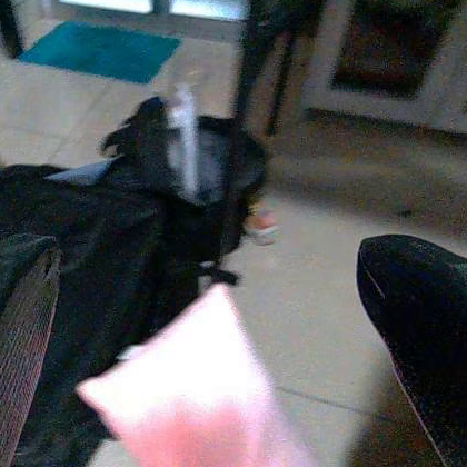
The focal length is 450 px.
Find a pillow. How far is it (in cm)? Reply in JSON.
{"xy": [189, 405], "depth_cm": 60.4}
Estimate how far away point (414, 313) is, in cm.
8.0
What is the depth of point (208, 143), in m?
1.00
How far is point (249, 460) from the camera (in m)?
0.59
